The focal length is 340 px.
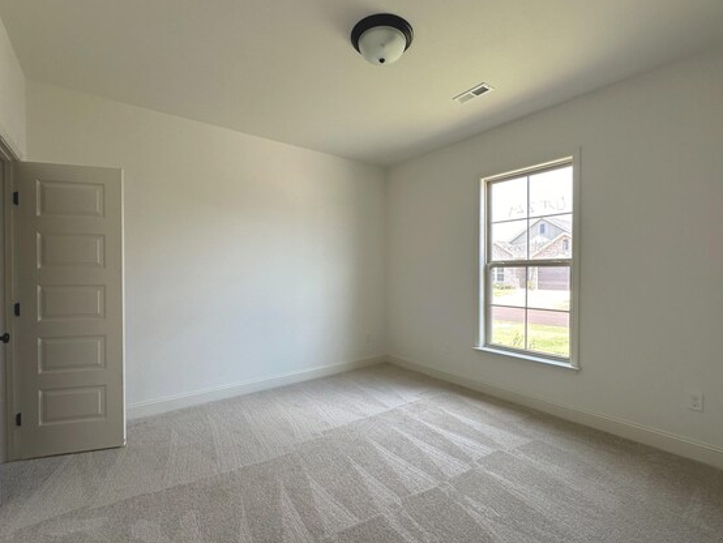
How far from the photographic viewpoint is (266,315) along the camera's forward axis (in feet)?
12.5

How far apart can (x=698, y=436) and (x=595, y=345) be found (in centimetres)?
81

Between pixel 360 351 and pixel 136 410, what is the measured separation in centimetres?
253

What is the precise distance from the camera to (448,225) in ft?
13.1

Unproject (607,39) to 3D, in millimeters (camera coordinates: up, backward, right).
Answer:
(1467, -2177, 1562)

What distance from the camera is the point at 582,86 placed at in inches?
107

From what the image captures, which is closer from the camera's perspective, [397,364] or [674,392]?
[674,392]

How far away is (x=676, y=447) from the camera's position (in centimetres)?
236

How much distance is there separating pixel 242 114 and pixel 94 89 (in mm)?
1120

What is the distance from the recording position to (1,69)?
210 centimetres

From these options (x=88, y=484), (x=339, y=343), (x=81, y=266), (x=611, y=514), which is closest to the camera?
(x=611, y=514)

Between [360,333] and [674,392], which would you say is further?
[360,333]

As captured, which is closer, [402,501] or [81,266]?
[402,501]

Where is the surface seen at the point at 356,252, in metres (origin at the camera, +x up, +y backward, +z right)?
(0.25, -4.59, -0.06)

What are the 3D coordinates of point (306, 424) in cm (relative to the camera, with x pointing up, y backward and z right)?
(-131, -289, -47)

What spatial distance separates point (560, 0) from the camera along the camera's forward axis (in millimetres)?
1875

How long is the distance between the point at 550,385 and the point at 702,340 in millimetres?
1131

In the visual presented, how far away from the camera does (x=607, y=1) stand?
6.15 feet

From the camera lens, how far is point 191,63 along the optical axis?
8.05 feet

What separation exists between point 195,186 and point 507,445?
3.53 meters

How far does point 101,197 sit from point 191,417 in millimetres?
1951

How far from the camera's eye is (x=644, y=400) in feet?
8.26

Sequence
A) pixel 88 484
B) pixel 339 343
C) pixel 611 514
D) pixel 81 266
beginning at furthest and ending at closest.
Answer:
pixel 339 343, pixel 81 266, pixel 88 484, pixel 611 514
